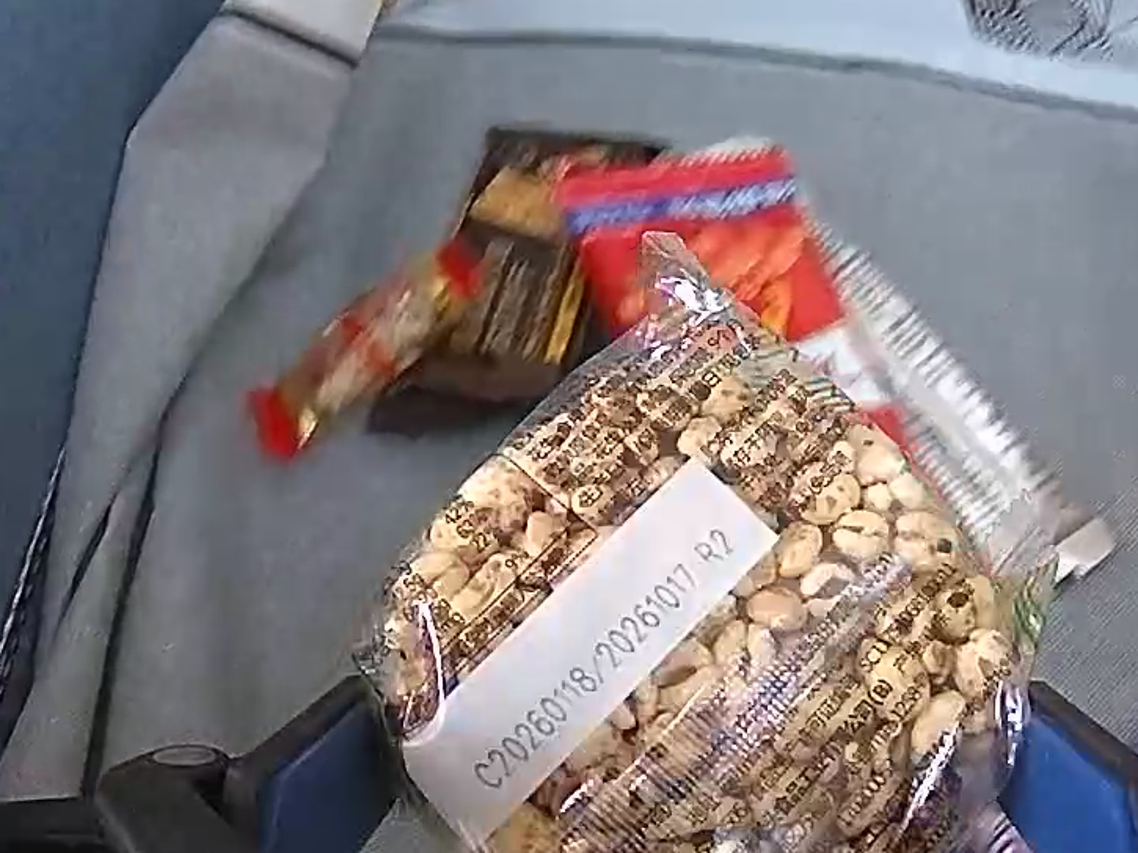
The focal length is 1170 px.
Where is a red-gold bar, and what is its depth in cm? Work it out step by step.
Location: (369, 354)
Endpoints: (257, 433), (474, 260)
Apparent size = √((474 − 257)² + (433 − 260)²) = 278 px
Actual size ≈ 7.2 cm
Distance = focal length × actual size / apparent size = 1170 × 7.2 / 278 = 30.3 cm
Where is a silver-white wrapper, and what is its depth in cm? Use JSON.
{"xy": [958, 409], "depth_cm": 29.8}
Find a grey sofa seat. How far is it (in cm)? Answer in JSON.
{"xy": [236, 597], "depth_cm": 25.3}
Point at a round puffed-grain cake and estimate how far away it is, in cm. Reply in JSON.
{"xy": [705, 638], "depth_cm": 12.7}
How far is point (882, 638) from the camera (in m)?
0.129
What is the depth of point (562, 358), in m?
0.288
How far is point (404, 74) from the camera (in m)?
0.369
